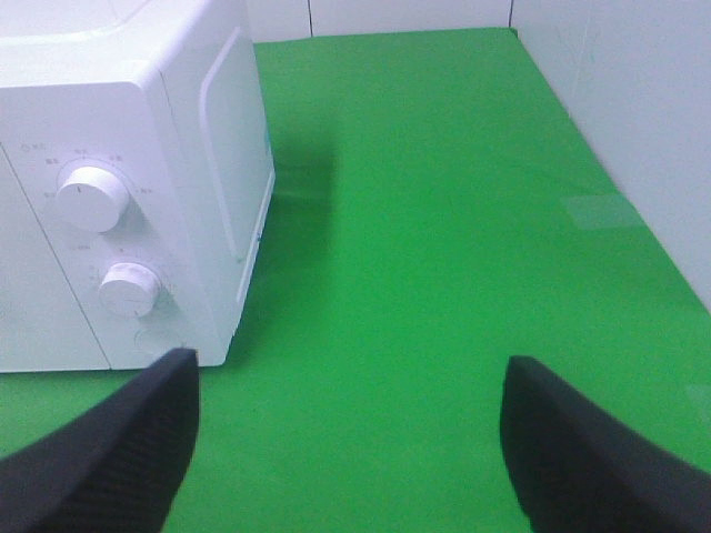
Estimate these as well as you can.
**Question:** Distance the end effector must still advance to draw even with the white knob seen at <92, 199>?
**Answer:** roughly 220 mm

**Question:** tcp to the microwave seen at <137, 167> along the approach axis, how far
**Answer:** roughly 231 mm

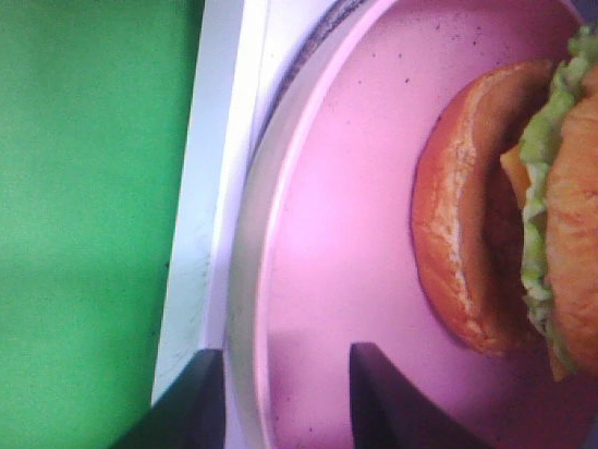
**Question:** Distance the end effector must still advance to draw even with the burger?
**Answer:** roughly 60 mm

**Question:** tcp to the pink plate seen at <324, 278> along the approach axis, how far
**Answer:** roughly 58 mm

